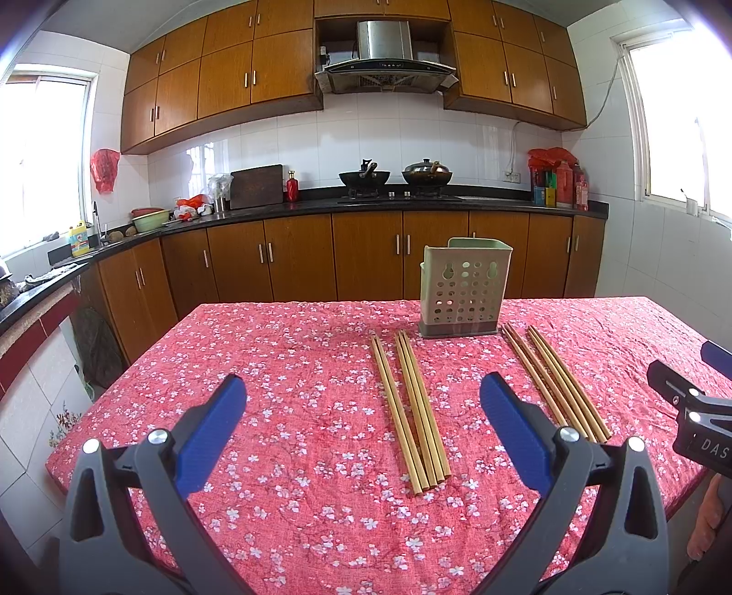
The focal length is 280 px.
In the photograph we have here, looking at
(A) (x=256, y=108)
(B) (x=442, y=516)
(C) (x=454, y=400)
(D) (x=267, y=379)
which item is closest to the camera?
(B) (x=442, y=516)

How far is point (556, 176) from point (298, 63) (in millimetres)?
1960

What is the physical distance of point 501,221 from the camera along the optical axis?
1.482 metres

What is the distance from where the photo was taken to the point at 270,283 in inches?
63.07

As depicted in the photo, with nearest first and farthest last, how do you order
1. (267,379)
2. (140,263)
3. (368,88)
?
(267,379)
(140,263)
(368,88)

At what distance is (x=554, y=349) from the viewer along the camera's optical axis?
369 mm

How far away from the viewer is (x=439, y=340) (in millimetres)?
427

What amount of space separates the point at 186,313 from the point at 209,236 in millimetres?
590

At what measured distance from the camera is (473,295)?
0.405m

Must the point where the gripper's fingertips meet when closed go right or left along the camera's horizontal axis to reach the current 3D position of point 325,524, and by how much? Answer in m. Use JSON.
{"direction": "left", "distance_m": 0.031}

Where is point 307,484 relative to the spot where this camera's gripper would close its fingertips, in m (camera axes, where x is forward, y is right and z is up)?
(0.072, -0.050, -0.127)

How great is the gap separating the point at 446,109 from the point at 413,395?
216.0cm

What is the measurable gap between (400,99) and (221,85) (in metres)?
1.291

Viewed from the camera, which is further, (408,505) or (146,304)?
(146,304)

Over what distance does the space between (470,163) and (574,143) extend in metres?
1.032

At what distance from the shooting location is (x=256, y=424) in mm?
271

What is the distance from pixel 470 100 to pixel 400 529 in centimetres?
207.8

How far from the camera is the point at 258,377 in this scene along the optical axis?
34.7 cm

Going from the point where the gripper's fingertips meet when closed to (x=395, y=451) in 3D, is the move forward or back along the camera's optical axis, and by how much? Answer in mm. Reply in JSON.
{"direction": "forward", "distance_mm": 109}

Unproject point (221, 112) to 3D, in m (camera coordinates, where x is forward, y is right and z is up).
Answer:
(1.362, -0.942, 1.218)

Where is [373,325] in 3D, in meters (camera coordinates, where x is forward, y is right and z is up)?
(0.477, 0.013, -0.045)

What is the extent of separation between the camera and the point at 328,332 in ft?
1.509

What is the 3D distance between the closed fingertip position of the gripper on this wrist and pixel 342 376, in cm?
23.3

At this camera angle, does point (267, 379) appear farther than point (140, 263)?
No

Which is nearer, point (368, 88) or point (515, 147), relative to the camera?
point (368, 88)

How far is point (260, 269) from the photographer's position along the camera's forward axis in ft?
5.141

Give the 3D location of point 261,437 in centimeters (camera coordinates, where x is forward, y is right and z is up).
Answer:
(25.3, -10.8, -14.4)
